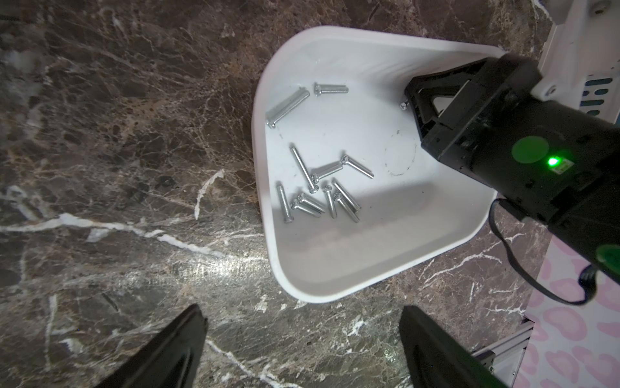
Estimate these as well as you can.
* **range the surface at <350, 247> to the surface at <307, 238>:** 4.7 centimetres
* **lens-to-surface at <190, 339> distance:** 8.0 centimetres
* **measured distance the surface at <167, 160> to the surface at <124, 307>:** 10.4 centimetres
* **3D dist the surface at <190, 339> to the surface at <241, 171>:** 11.1 centimetres
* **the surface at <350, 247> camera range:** 21.9 centimetres
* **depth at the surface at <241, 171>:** 16.9 centimetres
